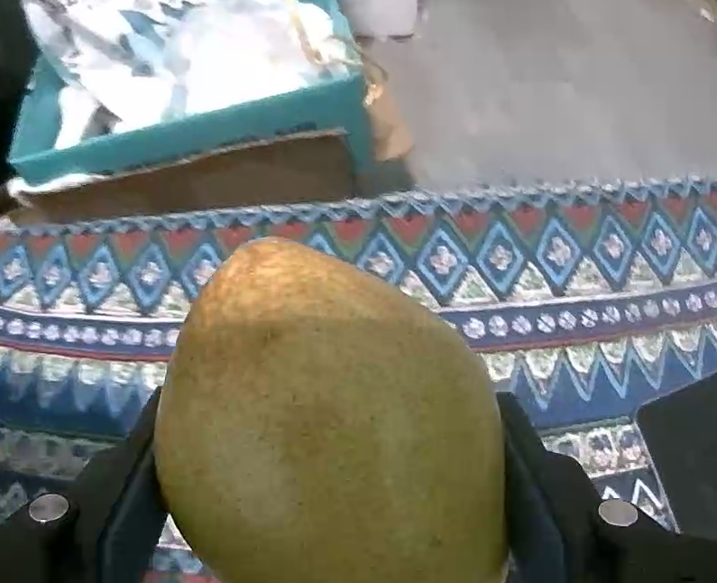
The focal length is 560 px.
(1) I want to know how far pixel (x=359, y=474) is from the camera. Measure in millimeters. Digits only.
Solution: 83
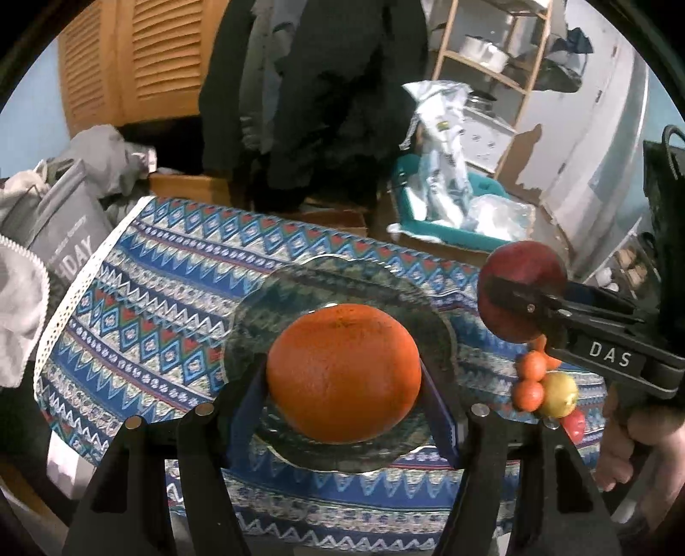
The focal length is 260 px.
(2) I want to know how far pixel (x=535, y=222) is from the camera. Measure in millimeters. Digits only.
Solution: 1348
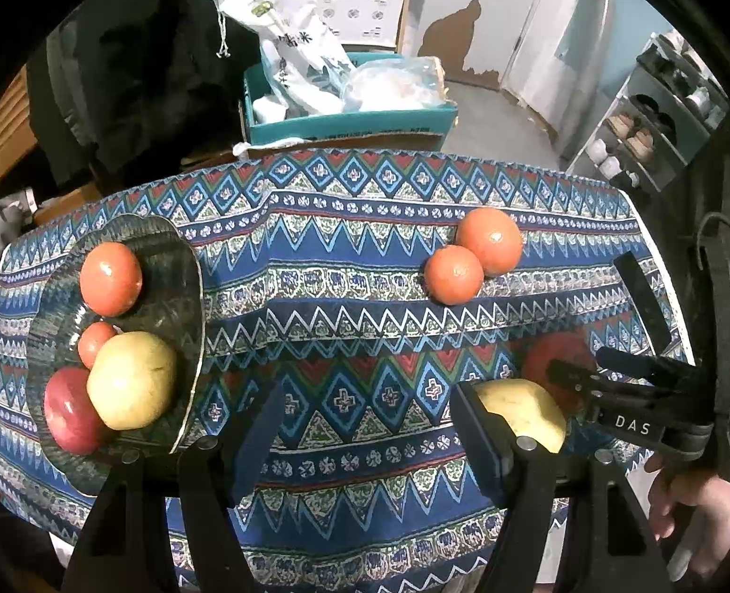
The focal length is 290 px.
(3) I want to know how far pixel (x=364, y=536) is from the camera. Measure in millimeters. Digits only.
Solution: 138
